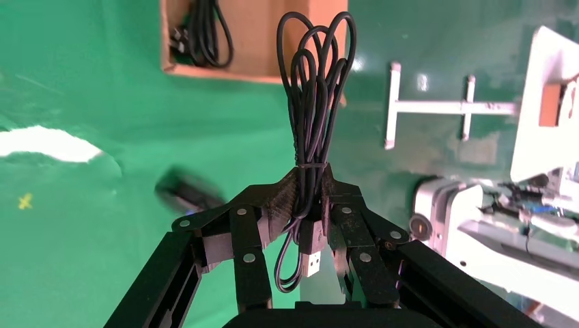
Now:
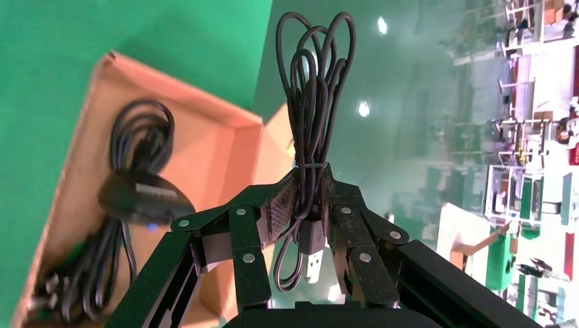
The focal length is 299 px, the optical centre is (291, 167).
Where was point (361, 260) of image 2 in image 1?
on the gripper
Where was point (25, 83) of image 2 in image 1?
out of view
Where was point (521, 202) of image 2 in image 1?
out of view
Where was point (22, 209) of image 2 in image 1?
[125, 16]
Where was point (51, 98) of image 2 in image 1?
out of view
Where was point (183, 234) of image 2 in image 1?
on the gripper
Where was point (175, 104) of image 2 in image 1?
out of view
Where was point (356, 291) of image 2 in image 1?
on the gripper
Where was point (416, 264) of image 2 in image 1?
on the gripper
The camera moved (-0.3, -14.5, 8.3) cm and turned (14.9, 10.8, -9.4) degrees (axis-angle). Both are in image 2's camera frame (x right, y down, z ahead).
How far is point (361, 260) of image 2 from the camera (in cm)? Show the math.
Match in image 1: it moves with the camera, so can't triangulate
Depth by eye ≈ 8.5 cm
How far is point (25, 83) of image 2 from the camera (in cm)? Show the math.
Match in image 1: out of view, so can't triangulate
Depth by eye ≈ 23.2 cm
